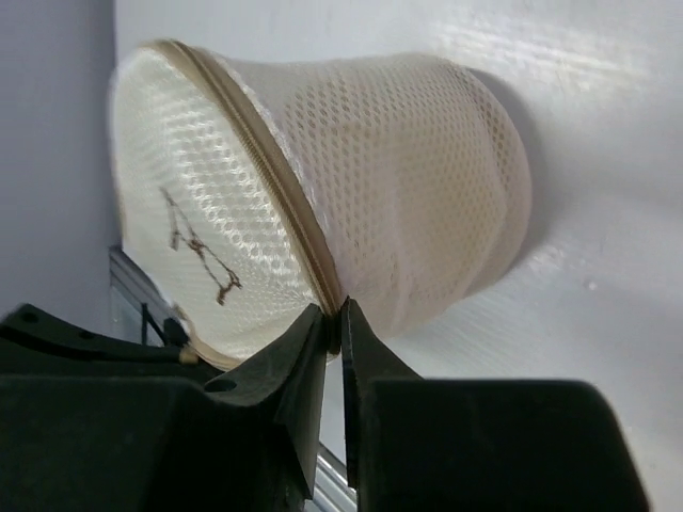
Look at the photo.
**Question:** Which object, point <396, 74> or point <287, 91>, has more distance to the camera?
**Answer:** point <396, 74>

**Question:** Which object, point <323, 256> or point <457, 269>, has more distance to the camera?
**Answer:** point <457, 269>

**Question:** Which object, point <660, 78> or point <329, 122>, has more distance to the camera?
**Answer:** point <660, 78>

